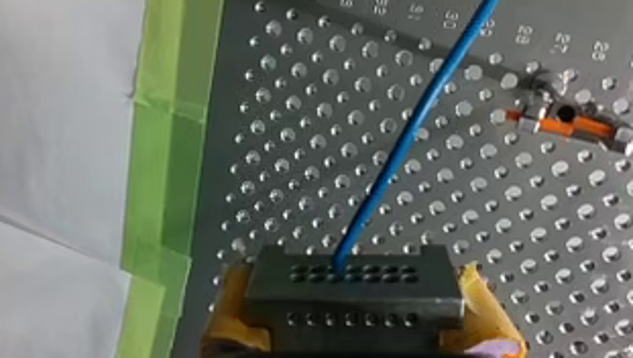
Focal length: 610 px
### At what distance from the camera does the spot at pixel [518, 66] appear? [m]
0.333

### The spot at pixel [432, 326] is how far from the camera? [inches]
4.5

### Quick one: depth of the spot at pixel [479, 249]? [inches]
14.2

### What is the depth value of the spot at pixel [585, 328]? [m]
0.352

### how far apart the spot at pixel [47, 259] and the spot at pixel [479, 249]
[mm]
309

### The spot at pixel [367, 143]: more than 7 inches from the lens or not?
Yes.

